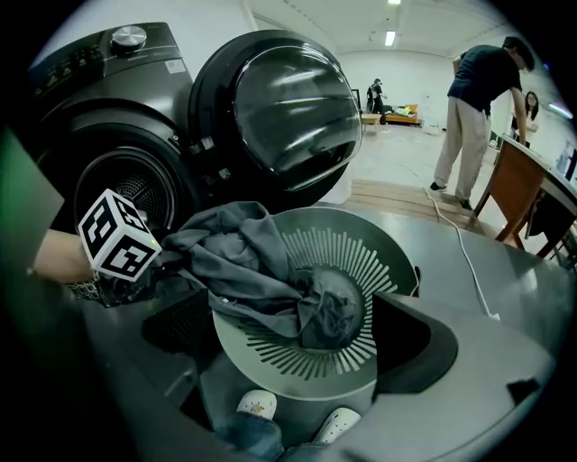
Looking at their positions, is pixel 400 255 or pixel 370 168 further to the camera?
pixel 370 168

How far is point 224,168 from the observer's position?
9.63 inches

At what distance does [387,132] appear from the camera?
2709 mm

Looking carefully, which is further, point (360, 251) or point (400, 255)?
point (360, 251)

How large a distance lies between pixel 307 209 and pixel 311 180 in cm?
6.8

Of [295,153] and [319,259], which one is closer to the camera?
[295,153]

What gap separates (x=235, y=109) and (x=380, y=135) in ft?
12.80

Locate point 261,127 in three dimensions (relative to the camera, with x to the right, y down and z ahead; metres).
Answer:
(-0.046, -0.176, 0.200)

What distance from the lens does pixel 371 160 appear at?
1.67m

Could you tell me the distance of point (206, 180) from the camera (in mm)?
249

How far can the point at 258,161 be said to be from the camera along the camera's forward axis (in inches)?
8.82

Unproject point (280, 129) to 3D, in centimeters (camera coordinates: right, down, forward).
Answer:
(-1.3, -18.4, 21.7)

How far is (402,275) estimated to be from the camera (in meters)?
0.18

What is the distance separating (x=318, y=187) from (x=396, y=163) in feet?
6.24

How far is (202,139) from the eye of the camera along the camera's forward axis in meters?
0.19

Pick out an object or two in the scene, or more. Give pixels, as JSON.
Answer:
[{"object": "person", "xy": [478, 109]}, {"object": "wooden table", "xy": [523, 185]}]

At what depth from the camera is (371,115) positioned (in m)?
2.42

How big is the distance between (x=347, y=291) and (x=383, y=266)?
21.1cm
